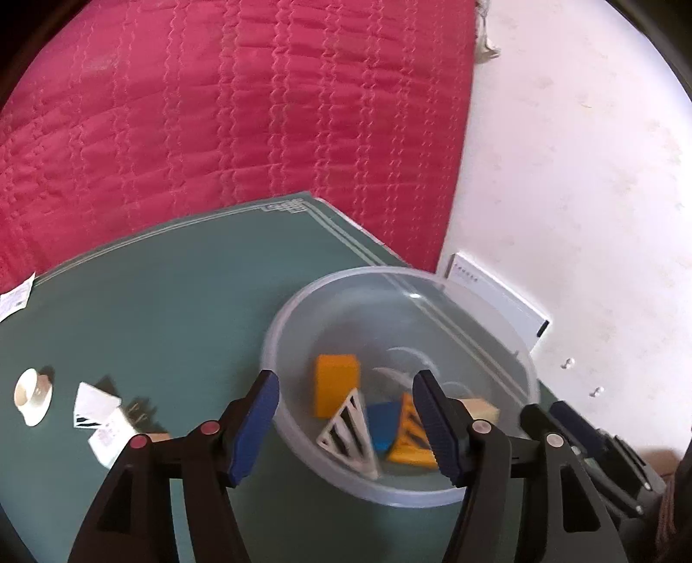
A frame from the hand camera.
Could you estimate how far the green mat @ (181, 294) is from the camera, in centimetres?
26.4
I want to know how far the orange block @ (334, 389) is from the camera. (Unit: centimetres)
17.3
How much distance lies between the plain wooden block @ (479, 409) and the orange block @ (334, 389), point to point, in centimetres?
10.5
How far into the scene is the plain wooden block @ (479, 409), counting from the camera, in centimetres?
16.3
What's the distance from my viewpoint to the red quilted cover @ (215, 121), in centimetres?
34.7
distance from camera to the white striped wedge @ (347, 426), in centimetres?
14.1
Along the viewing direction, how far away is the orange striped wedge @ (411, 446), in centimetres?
14.0
